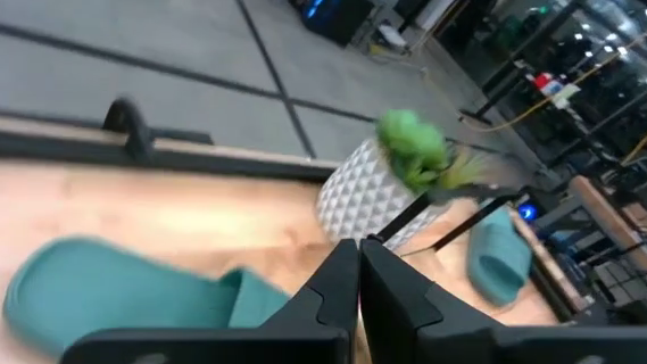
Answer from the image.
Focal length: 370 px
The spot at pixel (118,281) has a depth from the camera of 27 cm.
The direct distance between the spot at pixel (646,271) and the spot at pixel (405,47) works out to 373 cm.
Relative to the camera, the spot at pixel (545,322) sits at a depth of 67 cm.
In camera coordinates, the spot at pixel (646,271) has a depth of 159 cm.
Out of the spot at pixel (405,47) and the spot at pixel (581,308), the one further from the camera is the spot at pixel (405,47).
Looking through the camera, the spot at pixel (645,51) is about 365 cm away.
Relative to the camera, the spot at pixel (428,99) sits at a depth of 422 cm.
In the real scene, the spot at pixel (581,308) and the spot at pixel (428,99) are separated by 373 cm, point to point.
